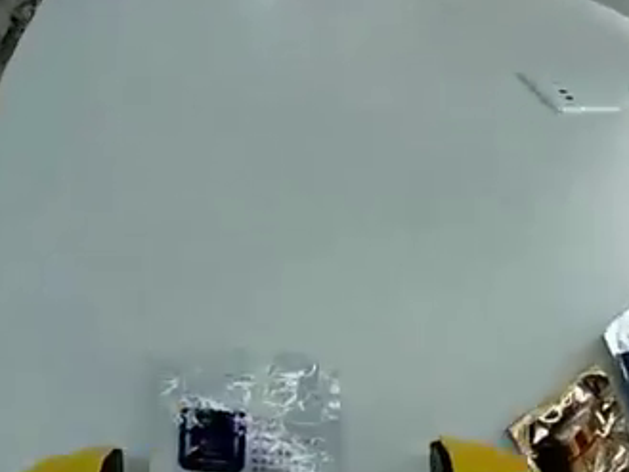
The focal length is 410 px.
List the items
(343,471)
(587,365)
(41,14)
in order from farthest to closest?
(41,14) → (587,365) → (343,471)

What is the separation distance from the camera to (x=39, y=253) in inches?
6.16

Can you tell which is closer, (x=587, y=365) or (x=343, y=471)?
(x=343, y=471)

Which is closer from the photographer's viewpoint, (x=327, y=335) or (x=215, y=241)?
(x=327, y=335)

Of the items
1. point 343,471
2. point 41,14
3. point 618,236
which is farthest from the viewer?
point 41,14

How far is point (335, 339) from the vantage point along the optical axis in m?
0.148

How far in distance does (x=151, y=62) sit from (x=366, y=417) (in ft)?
0.903

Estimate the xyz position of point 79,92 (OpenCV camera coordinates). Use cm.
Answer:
(-16.3, -10.6, 23.9)

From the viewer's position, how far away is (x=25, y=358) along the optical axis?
12.6cm

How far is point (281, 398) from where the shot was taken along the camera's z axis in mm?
132

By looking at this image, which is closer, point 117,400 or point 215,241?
point 117,400

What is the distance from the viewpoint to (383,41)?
0.313 meters

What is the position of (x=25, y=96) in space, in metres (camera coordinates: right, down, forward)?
(-0.216, -0.113, 0.239)

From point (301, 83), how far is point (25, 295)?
8.09 inches

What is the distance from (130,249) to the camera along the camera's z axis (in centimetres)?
16.3

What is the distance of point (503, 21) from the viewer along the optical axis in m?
0.415

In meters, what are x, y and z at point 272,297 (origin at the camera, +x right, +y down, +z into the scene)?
(-0.016, 0.024, 0.156)

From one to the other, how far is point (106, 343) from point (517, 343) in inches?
6.61

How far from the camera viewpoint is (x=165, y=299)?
0.493 ft

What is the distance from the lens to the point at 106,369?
5.08 inches

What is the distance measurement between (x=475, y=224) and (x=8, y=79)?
372 millimetres

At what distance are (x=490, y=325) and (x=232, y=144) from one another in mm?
156

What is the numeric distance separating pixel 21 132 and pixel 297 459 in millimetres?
254
